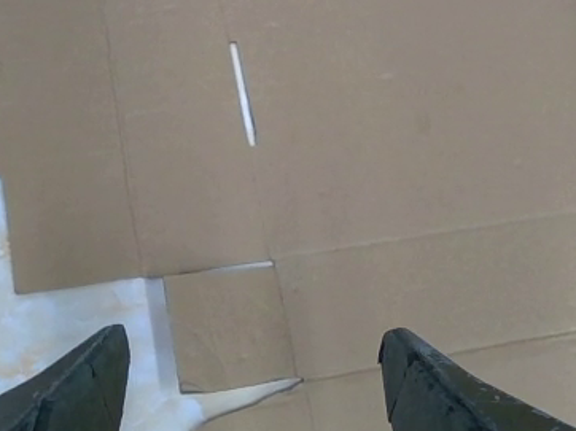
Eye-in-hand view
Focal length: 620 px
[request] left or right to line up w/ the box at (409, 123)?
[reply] For the box at (409, 123), it's right.
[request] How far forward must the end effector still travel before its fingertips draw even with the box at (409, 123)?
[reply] 19.0 cm more.
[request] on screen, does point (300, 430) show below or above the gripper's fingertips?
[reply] Point (300, 430) appears below the gripper's fingertips in the picture.
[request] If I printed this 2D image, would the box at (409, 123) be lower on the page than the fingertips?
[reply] No.
